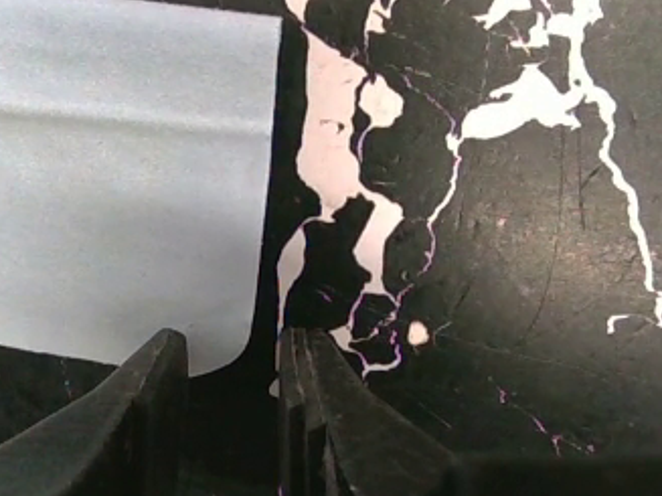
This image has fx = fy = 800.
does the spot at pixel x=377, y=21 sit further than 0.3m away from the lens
No.
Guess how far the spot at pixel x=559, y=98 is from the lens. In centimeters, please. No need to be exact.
About 13cm.
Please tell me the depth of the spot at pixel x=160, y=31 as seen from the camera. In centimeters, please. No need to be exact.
Maybe 13cm.
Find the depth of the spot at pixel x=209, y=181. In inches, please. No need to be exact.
The camera is 6in from the spot at pixel x=209, y=181.
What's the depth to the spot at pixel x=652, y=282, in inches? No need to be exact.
6in or so.
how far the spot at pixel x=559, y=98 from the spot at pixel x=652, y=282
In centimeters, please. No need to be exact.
About 4cm apart.
